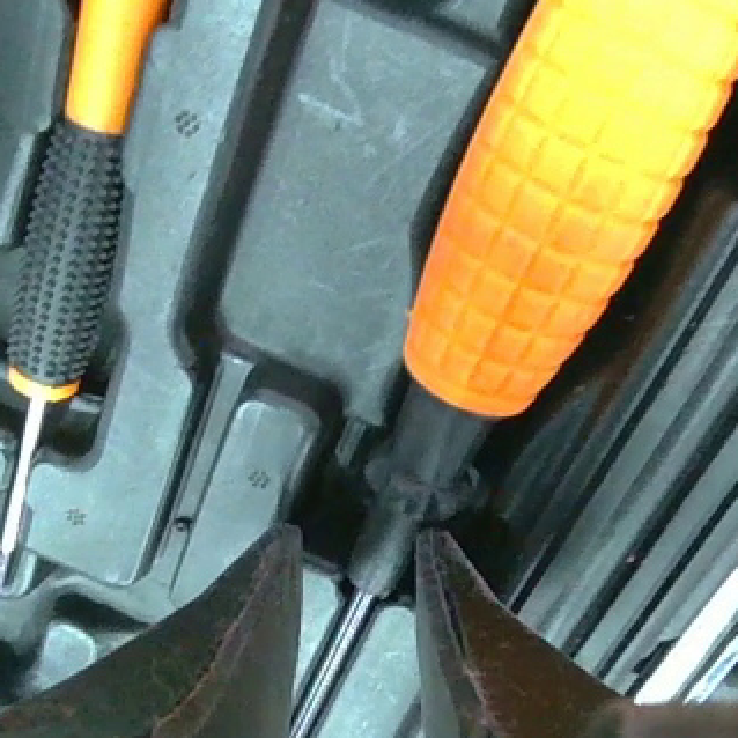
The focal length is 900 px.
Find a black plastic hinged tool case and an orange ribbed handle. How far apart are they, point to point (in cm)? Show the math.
Black plastic hinged tool case: pixel (327, 52), depth ≈ 11.8 cm
Orange ribbed handle: pixel (630, 52), depth ≈ 9.9 cm
Gap in the image plane ≈ 3.6 cm
Depth gap = 11.8 − 9.9 = 1.9 cm
Straight-line distance = √(gap in the image plane² + depth gap²) = √(3.6² + 1.9²) = 4.1 cm
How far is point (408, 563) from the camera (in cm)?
14.5
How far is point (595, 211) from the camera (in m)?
0.11
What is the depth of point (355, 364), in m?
0.14
